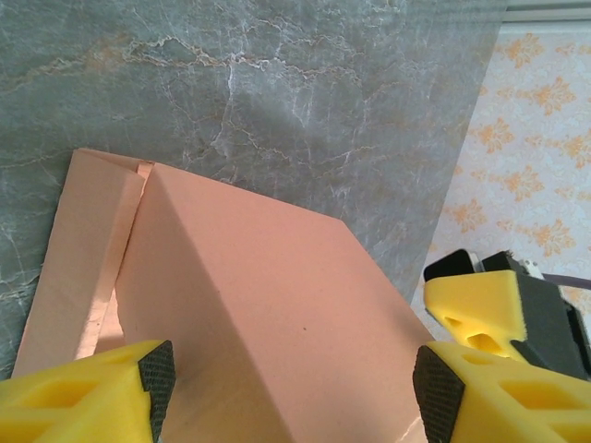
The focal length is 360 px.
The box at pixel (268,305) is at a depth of 10.7 centimeters.
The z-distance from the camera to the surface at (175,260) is 10.7 centimeters.
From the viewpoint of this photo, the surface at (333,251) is 18.2 centimeters away.
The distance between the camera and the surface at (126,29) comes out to 13.4 centimeters.
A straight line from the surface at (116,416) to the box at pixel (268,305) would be 4.9 centimeters long.
